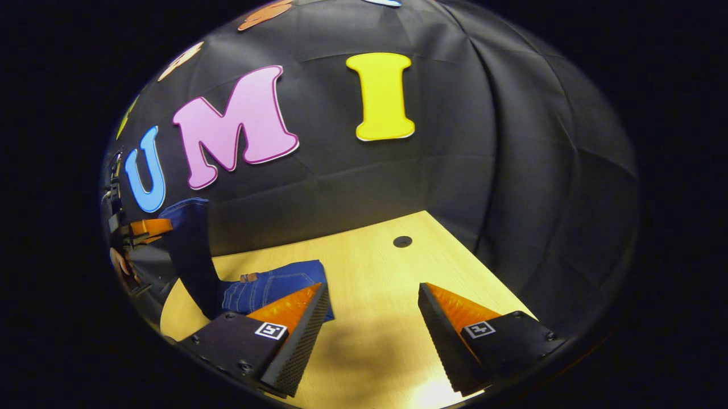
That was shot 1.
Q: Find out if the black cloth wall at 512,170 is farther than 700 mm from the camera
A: No
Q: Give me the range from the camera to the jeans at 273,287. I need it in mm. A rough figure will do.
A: 374 mm
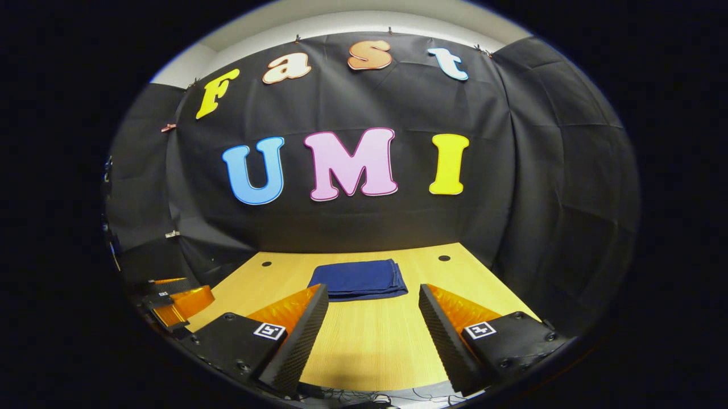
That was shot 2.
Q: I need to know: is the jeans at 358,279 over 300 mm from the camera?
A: Yes
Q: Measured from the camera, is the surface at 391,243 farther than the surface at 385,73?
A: Yes
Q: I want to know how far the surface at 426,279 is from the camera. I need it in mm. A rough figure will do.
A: 619 mm
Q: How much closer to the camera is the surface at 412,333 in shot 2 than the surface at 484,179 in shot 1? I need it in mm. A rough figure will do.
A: 164 mm
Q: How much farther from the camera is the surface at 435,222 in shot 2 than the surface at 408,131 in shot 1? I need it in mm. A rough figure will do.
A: 369 mm
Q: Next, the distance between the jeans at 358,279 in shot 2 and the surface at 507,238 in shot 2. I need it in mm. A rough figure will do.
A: 788 mm
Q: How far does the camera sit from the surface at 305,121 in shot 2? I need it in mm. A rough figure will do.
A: 643 mm
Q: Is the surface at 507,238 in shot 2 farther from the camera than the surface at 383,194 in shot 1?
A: Yes
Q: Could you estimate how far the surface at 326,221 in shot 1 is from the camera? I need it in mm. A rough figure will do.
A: 575 mm
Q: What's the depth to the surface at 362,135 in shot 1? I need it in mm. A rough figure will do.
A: 449 mm
